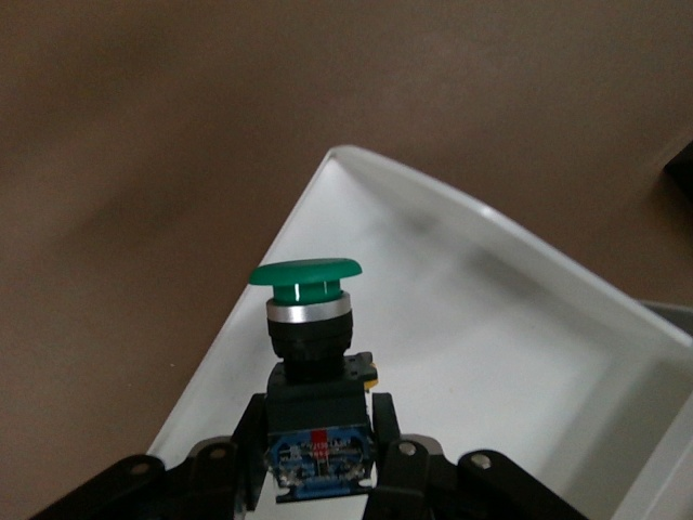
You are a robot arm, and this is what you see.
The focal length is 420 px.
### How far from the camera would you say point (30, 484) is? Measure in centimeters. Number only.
31.6

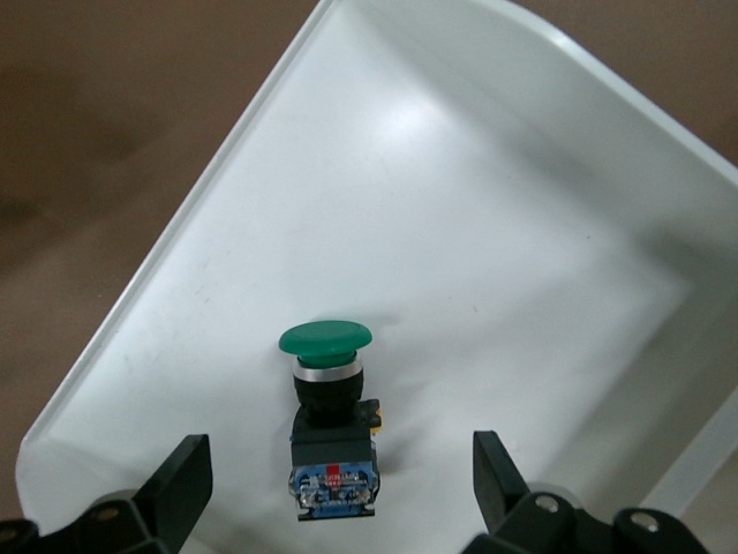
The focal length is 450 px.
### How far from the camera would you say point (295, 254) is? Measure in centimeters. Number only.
19.9

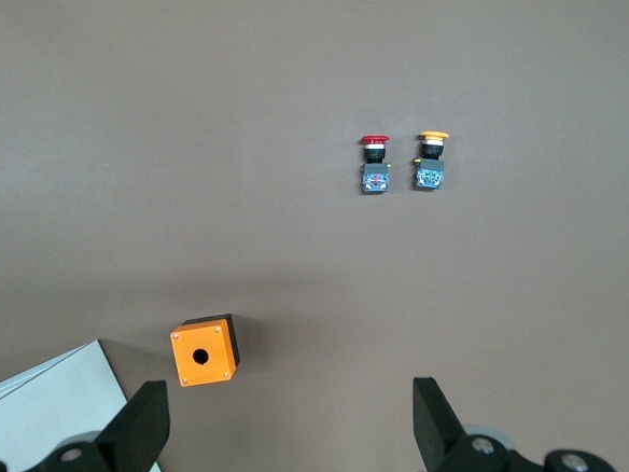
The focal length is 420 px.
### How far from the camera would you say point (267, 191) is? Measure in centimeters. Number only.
60.9

